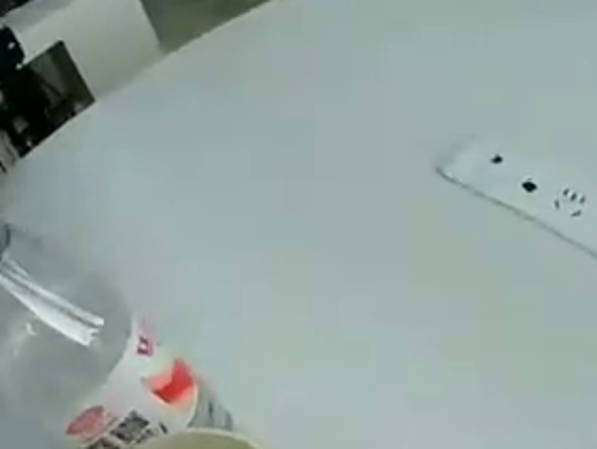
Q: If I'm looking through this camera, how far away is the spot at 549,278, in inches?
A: About 8.7 in from the camera.
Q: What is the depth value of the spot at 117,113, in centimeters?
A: Close to 49.3 cm.
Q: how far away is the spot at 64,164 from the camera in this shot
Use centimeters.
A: It's about 44.5 cm away.
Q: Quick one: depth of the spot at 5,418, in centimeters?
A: I'd say 23.3 cm.
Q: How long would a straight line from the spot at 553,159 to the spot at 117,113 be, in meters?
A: My estimate is 0.456 m.
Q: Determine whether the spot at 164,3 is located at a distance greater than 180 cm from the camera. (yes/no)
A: yes
